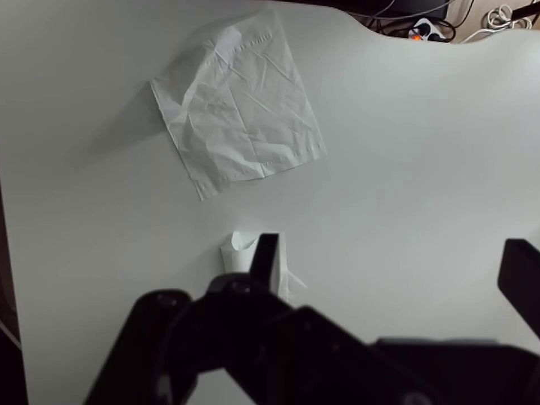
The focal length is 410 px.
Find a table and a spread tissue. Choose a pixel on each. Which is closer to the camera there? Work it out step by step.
Table: at (391, 242), depth ≈ 67.8 cm
Spread tissue: at (239, 106), depth ≈ 59.7 cm
Comparison: 59.7 < 67.8
Closer: spread tissue
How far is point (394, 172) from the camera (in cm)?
64.4
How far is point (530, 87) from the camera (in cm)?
61.8
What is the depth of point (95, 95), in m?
0.58
